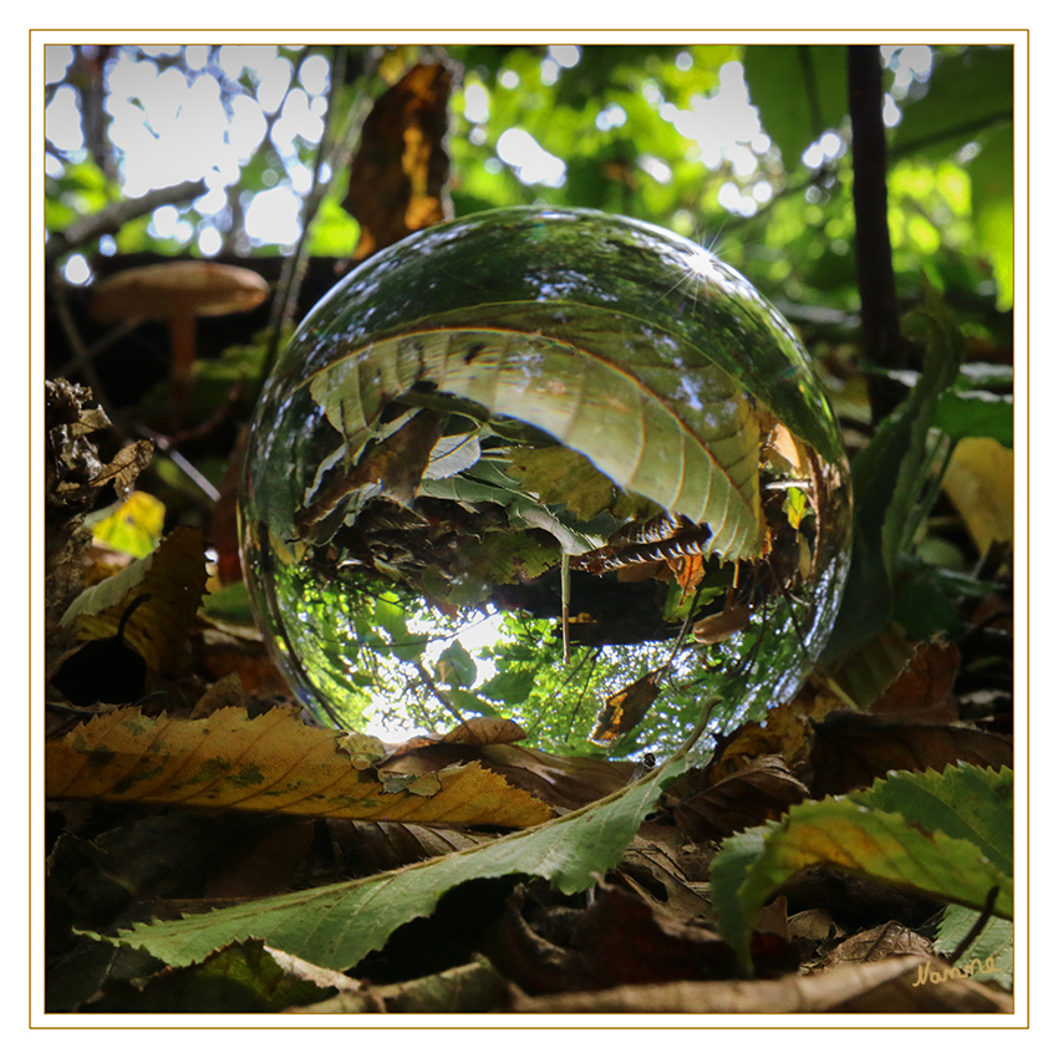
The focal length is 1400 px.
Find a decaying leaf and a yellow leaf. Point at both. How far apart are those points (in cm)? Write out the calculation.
Decaying leaf: at (417, 888), depth ≈ 15.4 cm
Yellow leaf: at (265, 772), depth ≈ 16.8 cm
Offset across the image ≈ 2.2 cm
Depth offset = 16.8 − 15.4 = 1.4 cm
Total distance = √(offset across the image² + depth offset²) = √(2.2² + 1.4²) = 2.6 cm
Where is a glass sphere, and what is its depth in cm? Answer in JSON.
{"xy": [543, 486], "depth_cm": 17.2}
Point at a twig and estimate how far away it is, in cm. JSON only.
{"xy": [874, 228], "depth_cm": 28.2}
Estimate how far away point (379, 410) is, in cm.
18.1
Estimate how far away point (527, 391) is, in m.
0.17
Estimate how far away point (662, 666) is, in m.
0.18
